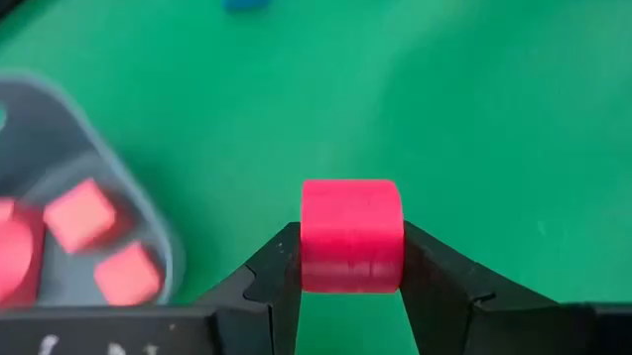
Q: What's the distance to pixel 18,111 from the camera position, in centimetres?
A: I'd say 16.6 cm.
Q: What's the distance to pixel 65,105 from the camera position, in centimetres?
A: I'd say 14.9 cm.
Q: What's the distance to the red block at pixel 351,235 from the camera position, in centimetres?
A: I'd say 8.7 cm.
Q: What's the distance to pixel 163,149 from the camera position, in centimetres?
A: I'd say 22.8 cm.
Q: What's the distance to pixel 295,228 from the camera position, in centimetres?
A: I'd say 9.4 cm.
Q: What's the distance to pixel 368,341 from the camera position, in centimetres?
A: I'd say 21.4 cm.
